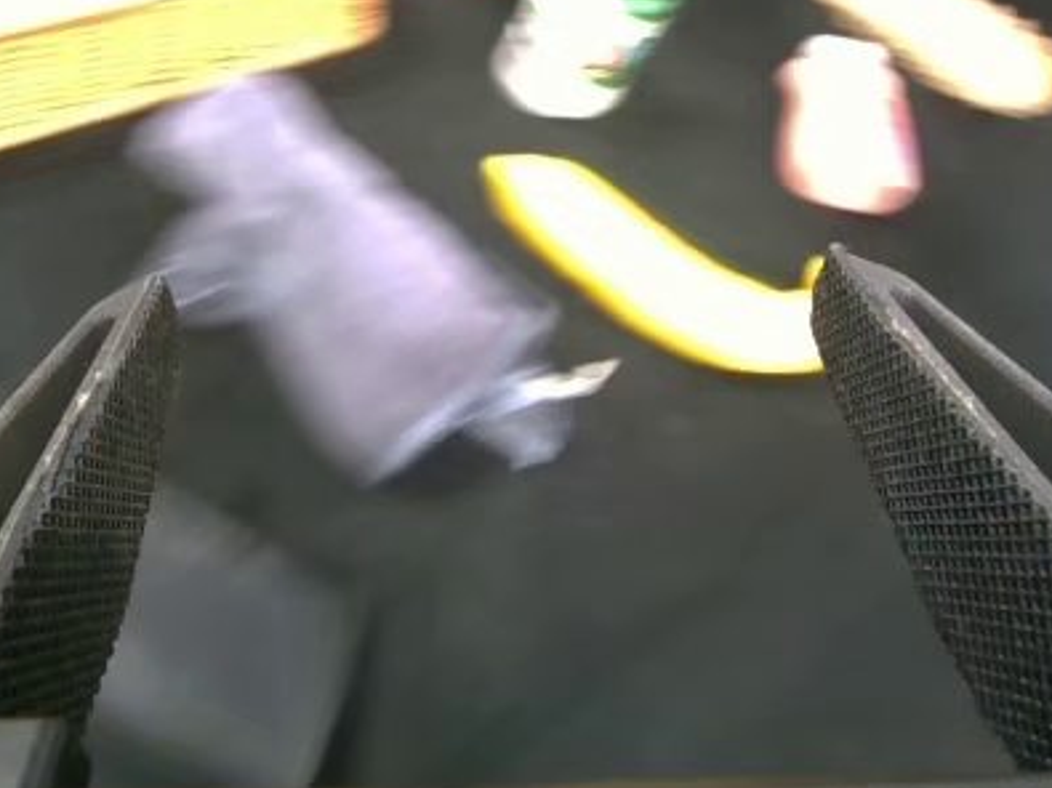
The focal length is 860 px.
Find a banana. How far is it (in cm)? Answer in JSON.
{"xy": [723, 320], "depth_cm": 37.1}
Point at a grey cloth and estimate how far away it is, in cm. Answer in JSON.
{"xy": [310, 254], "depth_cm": 31.8}
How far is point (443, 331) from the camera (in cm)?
30.4
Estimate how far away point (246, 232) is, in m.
0.322
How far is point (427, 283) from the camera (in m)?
0.320
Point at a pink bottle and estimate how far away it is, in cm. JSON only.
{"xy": [848, 137], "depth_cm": 45.2}
